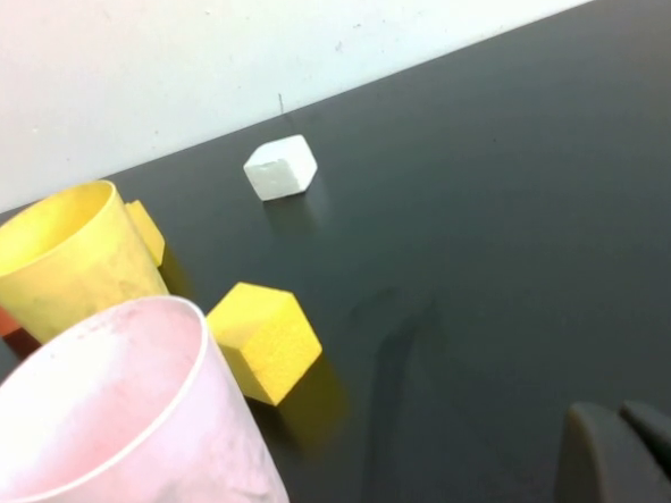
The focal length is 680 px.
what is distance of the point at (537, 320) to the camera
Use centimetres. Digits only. 25.3
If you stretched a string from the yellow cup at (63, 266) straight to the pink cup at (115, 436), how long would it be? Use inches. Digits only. 4.0
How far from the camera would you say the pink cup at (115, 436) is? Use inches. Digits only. 9.9
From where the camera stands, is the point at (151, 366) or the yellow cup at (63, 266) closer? point at (151, 366)
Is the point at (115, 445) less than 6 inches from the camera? no
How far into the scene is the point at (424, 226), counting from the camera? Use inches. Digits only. 13.1
